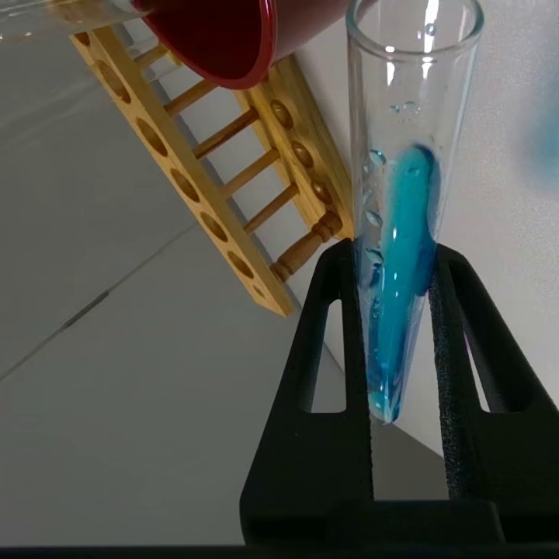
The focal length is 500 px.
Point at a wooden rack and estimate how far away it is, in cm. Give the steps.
Pixel: (279, 107)
Edge pixels: (170, 182), (307, 86)
Apparent size = sqrt((307 - 170)^2 + (182 - 86)^2) = 167 px
Real size ≈ 9.3 cm
Distance = focal length * real size / apparent size = 500 * 9.3 / 167 = 27.8 cm
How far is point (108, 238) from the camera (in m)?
0.46
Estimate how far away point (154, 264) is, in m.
0.49
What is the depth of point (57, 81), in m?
0.39
